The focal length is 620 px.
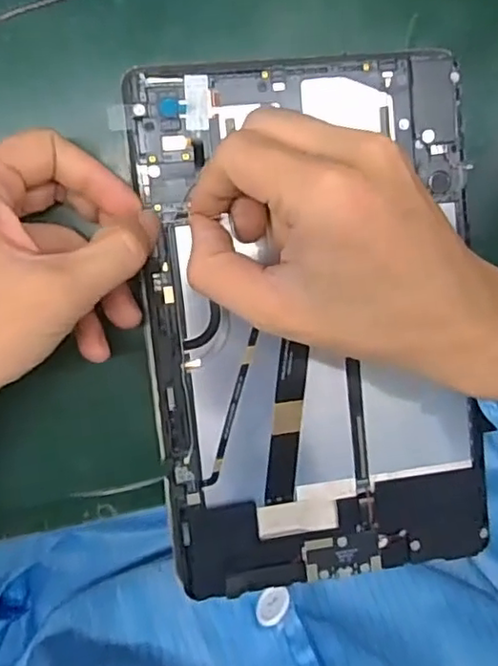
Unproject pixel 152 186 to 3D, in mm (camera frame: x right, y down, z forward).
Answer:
(-43, -65, 272)

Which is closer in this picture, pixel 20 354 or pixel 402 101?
pixel 20 354

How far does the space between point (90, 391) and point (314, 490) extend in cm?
11.9

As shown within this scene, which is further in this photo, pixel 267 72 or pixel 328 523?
pixel 328 523

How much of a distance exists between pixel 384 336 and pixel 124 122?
14.7 centimetres

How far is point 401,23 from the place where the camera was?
11.50 inches

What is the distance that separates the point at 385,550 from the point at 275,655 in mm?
70

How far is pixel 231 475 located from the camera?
0.976 feet

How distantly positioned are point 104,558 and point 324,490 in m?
0.20

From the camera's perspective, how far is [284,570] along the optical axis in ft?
1.00

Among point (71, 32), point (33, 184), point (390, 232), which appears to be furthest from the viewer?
point (71, 32)

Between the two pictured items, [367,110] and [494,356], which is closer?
[494,356]

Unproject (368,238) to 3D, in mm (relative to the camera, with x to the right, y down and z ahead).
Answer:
(40, -32, 204)

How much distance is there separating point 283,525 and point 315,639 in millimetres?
52

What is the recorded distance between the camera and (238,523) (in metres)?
0.30

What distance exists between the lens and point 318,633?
300 mm

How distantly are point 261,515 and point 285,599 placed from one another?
51 millimetres

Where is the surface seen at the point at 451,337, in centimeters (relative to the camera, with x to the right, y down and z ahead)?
(7.5, 0.2, 22.4)

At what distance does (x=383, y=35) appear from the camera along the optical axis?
294 millimetres

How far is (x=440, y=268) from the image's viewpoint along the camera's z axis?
218 millimetres

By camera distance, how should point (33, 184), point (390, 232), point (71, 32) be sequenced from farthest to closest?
1. point (71, 32)
2. point (33, 184)
3. point (390, 232)

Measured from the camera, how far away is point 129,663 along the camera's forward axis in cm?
33.4

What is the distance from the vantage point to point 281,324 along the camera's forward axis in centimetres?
23.7
